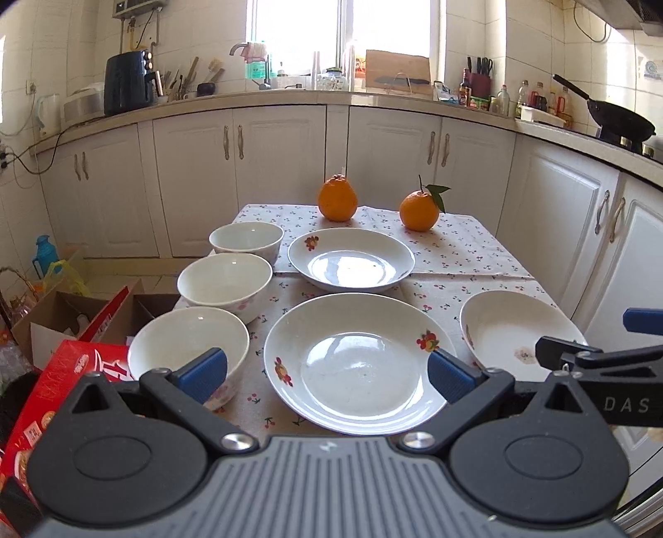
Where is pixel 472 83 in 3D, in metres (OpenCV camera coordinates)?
(0.778, -1.056, 1.298)

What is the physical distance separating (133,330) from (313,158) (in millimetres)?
911

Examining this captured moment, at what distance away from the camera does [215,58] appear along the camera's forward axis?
1290 millimetres

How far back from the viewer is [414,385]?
28.1 cm

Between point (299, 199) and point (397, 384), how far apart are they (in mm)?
1102

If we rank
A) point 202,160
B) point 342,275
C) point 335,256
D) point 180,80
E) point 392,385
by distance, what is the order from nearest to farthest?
point 392,385, point 342,275, point 335,256, point 202,160, point 180,80

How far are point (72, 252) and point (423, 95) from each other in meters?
2.101

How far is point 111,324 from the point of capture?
0.610 metres

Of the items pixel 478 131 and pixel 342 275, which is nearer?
pixel 342 275

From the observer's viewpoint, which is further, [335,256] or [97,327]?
[97,327]

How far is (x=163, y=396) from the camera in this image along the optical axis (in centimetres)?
7.7

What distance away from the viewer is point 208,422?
0.066m

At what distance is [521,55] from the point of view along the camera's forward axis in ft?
3.470

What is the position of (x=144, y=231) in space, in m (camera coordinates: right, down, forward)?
(-0.911, -0.233, 1.323)

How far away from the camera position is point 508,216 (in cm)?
123.7

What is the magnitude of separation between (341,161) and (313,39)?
895 millimetres

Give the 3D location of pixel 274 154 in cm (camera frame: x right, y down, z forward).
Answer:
(-21.9, -50.2, 116.6)

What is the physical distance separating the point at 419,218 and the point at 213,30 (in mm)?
1621

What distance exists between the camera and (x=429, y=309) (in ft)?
1.268

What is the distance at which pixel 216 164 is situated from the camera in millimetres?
1176

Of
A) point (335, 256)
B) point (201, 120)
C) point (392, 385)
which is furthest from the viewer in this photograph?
point (201, 120)

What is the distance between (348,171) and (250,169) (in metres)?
0.406

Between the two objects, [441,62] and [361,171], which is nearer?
[361,171]
